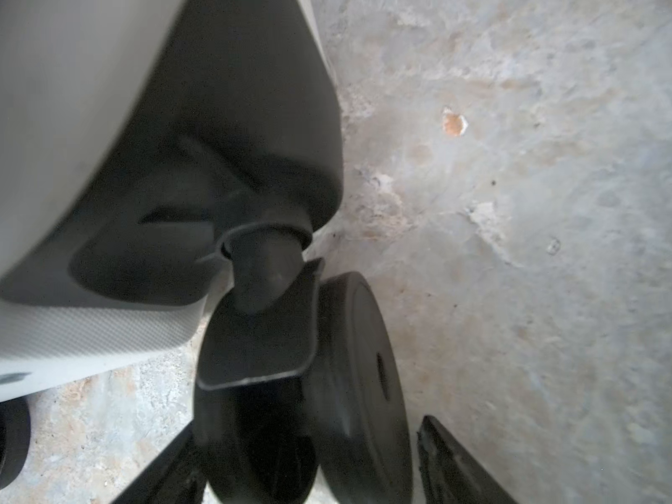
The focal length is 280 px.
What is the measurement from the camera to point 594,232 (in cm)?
9.8

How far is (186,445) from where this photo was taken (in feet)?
0.23

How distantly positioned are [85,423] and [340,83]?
0.22 metres

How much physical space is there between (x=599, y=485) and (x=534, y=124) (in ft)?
0.35

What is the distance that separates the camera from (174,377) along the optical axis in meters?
0.13

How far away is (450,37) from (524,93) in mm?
38

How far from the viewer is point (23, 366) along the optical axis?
0.06 meters

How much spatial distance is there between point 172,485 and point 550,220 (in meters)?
0.13

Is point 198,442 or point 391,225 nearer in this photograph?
point 198,442

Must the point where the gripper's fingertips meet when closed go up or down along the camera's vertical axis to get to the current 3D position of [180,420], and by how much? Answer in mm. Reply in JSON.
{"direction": "down", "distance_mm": 20}

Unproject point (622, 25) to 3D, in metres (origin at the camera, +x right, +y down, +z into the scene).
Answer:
(0.093, -0.069, 0.109)

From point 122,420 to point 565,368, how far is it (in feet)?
0.64

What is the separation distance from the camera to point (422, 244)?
11.1 cm

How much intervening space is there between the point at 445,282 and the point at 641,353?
53mm

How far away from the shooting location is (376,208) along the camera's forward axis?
0.12m

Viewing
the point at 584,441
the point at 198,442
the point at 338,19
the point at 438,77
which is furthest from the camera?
the point at 338,19

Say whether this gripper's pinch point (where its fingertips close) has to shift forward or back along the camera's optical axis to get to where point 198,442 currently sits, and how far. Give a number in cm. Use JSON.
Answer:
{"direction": "back", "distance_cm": 3.0}

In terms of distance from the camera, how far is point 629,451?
84mm

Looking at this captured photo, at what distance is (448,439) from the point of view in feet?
0.26

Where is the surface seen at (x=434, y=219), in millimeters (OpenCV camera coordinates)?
(36, -11, 112)

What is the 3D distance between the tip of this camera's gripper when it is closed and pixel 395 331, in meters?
0.05

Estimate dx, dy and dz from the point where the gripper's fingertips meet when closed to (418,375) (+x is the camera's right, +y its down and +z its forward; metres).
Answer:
(0.040, -0.015, 0.012)

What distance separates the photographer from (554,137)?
107mm

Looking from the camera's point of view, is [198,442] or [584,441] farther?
[584,441]

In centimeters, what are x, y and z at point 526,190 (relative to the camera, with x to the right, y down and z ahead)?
(6.5, -1.9, 10.6)

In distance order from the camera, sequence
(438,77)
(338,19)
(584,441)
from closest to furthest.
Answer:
1. (584,441)
2. (438,77)
3. (338,19)

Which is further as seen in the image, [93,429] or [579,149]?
[93,429]
